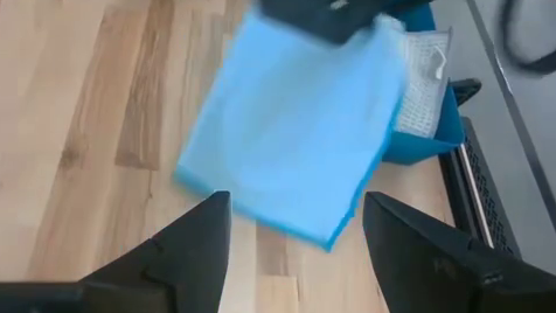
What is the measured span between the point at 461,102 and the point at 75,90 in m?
0.470

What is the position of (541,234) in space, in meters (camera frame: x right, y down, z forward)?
(1.103, 0.324, 1.639)

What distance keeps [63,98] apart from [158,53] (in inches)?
4.20

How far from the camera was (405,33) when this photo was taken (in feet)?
1.517

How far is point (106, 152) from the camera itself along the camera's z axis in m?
0.330

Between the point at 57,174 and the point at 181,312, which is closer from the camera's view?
the point at 181,312

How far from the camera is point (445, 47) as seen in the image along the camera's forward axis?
43.5 cm

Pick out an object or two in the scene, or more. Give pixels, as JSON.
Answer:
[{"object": "towel", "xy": [294, 138]}]

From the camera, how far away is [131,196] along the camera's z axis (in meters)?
0.320

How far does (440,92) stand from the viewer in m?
0.422

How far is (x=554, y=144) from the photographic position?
1.962m

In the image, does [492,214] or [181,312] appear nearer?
[181,312]

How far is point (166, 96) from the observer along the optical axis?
0.375 meters

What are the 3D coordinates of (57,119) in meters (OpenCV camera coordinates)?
(-0.197, -0.033, 0.328)

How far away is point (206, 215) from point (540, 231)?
6.366 feet

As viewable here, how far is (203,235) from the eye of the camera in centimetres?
7.7

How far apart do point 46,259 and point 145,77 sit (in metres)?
0.190

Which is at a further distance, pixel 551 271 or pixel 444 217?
pixel 551 271
